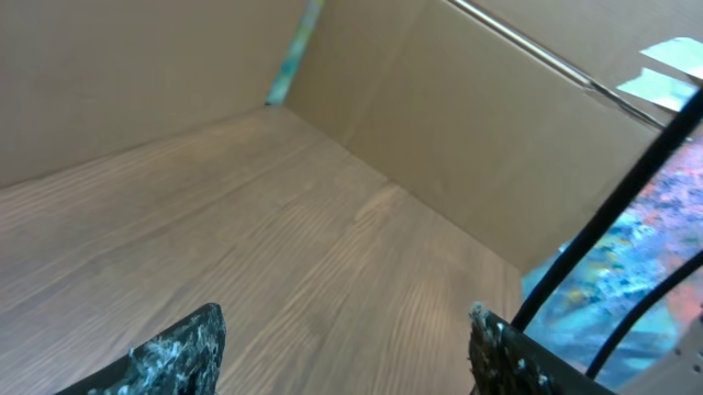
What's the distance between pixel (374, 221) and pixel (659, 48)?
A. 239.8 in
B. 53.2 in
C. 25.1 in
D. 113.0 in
C.

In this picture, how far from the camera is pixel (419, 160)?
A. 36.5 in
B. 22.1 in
A.

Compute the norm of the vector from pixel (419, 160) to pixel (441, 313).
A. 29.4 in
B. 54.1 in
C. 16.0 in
C.

